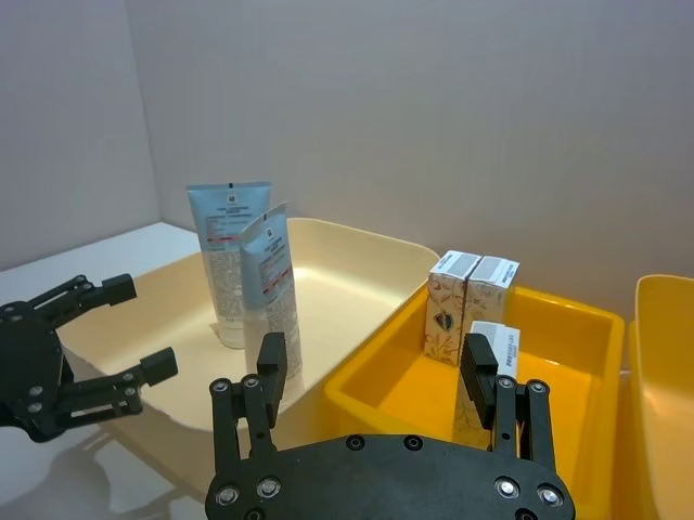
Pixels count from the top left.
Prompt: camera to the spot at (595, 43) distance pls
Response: Depth: 35.7 cm.

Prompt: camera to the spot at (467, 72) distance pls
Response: Depth: 42.1 cm.

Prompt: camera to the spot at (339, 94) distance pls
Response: Depth: 51.2 cm.

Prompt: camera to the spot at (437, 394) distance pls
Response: Depth: 39.5 cm.

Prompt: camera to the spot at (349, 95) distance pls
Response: Depth: 50.5 cm.

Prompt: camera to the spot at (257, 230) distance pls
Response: Depth: 31.1 cm.

